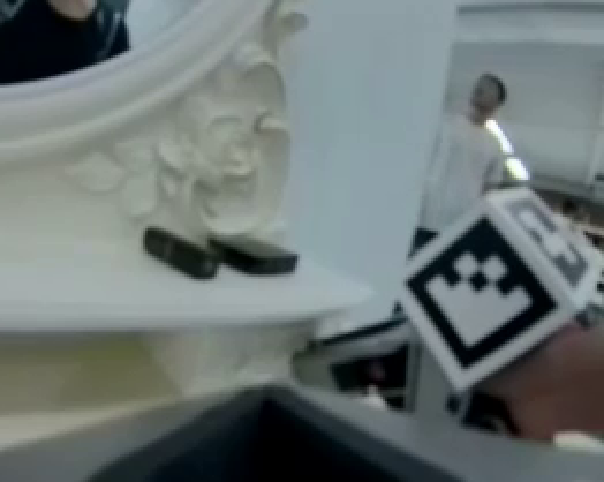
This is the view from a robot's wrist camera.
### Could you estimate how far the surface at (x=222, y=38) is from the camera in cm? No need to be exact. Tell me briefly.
Depth: 26 cm.

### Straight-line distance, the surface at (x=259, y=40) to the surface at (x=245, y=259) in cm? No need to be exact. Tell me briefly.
Around 21 cm, point to point.

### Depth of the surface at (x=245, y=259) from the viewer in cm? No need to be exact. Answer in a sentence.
I'd estimate 29 cm.

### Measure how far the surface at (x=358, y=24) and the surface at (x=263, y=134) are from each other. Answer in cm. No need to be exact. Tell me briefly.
Roughly 30 cm in a straight line.

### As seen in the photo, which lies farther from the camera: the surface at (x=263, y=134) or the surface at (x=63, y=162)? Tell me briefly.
The surface at (x=263, y=134), I'd say.

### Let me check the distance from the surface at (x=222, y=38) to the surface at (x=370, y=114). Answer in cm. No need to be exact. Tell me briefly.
Just about 36 cm.

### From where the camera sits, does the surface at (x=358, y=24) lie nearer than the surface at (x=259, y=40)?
no

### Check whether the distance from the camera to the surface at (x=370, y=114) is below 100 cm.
yes

